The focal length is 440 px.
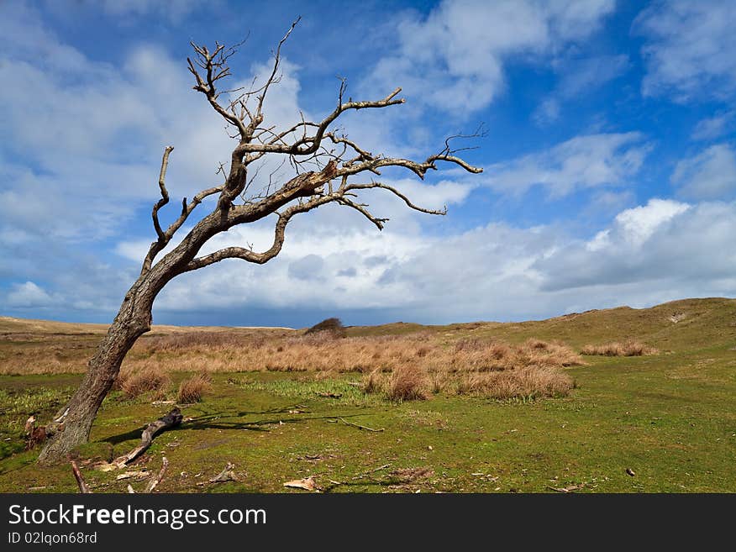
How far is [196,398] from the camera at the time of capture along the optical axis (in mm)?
12517

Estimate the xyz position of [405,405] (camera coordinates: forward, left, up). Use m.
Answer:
(11.58, -0.98, -3.38)

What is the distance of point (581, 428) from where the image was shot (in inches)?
326

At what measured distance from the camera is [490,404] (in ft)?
37.0

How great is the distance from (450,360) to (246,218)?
14628mm

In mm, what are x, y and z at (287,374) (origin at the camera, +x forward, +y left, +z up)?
(20304, 3671, -4498)

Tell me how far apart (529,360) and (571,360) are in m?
2.49

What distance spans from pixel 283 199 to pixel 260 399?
7.19 m

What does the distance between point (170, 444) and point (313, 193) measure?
532cm

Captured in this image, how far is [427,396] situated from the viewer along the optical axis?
12255mm

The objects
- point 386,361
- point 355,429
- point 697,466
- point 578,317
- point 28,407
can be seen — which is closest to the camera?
point 697,466

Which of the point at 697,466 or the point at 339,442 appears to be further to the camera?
the point at 339,442

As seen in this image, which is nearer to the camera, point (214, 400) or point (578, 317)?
point (214, 400)

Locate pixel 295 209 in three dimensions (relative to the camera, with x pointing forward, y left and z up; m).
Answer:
(9.17, 1.50, 1.37)

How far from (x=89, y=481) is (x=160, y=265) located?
3602mm

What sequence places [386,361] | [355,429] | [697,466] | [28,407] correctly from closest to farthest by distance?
[697,466]
[355,429]
[28,407]
[386,361]

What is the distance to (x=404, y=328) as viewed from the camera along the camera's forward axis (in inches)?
2410

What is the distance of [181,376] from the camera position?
1872 centimetres

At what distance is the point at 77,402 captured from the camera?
7623 mm

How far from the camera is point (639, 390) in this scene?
12446 mm

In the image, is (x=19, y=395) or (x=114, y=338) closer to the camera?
(x=114, y=338)

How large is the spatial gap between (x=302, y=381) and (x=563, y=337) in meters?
27.0

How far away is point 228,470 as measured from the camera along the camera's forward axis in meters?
6.02
